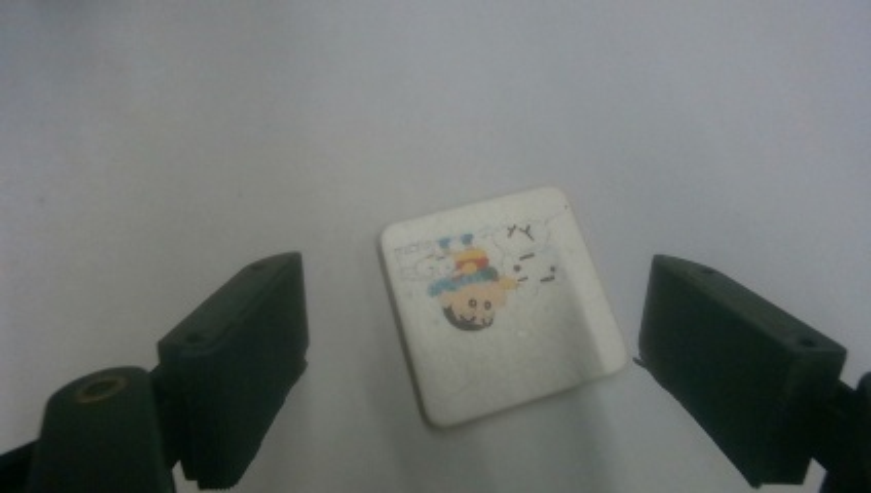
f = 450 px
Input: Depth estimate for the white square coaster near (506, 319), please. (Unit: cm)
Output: Approximately 12.7 centimetres
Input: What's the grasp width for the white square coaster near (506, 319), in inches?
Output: Approximately 2.3 inches
